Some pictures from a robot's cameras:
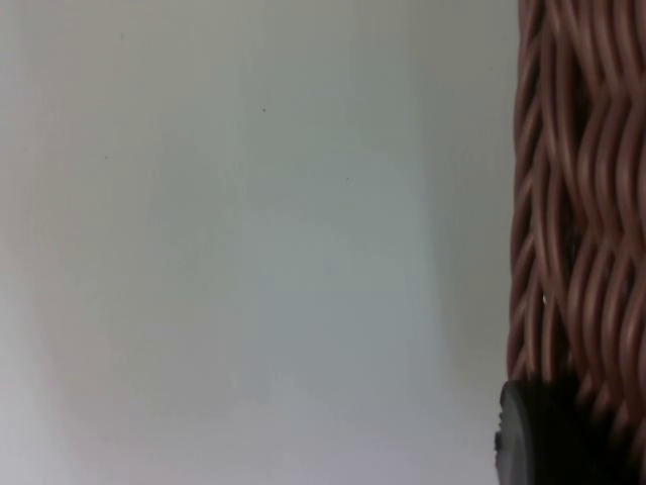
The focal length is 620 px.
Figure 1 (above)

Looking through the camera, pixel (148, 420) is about 23.9 centimeters away.
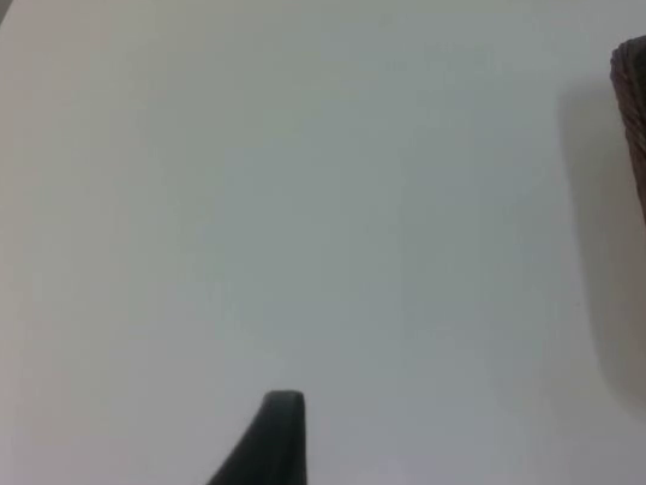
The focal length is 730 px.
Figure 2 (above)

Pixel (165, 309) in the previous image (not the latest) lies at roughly 23.6 centimeters from the camera.
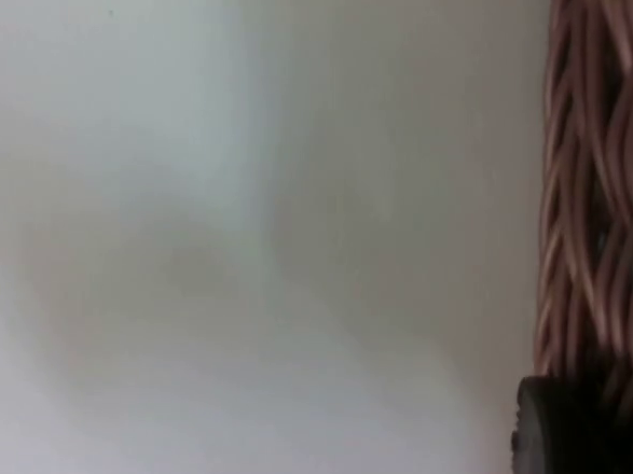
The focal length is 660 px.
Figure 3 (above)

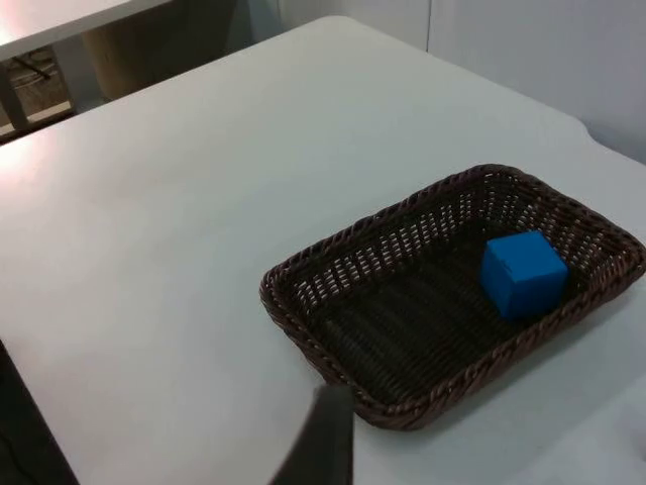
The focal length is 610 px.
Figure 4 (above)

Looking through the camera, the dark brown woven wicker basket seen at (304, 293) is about 54.6 centimeters away.
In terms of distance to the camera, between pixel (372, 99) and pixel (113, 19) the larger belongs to pixel (113, 19).
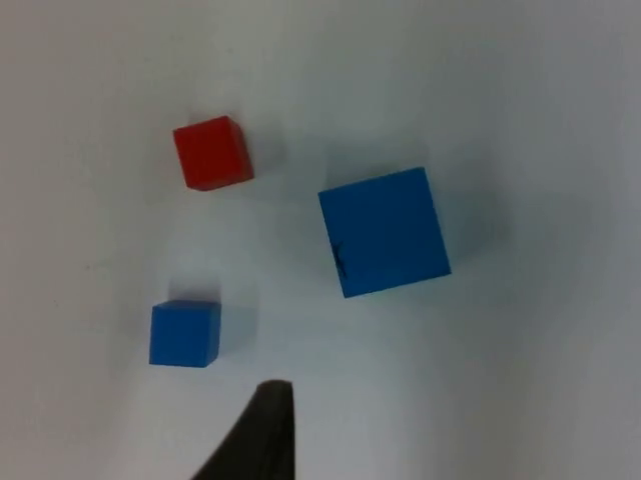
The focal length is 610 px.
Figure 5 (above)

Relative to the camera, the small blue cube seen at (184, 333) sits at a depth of 29.6 centimeters.
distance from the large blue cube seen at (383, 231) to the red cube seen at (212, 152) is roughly 9.4 centimeters
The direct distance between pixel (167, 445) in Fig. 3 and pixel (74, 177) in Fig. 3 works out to 4.8 centimeters.
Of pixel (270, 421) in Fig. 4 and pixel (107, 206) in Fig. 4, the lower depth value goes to pixel (270, 421) in Fig. 4.
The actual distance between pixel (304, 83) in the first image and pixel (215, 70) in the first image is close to 3.5 centimeters.
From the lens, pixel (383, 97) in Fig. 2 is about 60.7 centimeters away.
